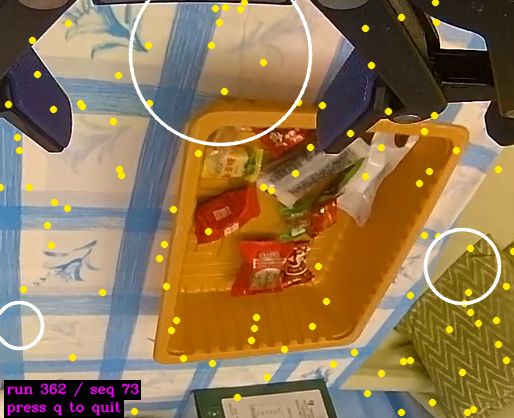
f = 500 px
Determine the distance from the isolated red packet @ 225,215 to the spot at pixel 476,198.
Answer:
Around 87.7 centimeters, point to point.
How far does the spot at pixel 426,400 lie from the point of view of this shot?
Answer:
It's roughly 143.9 centimeters from the lens.
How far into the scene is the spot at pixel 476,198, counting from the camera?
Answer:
110.7 centimeters from the camera.
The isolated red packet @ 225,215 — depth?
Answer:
Depth: 41.0 centimeters.
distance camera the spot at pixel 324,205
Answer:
Its depth is about 43.9 centimeters.
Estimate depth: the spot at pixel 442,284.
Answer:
I'd say 128.7 centimeters.
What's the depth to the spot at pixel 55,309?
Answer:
Depth: 46.0 centimeters.
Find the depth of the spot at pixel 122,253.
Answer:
Close to 44.0 centimeters.
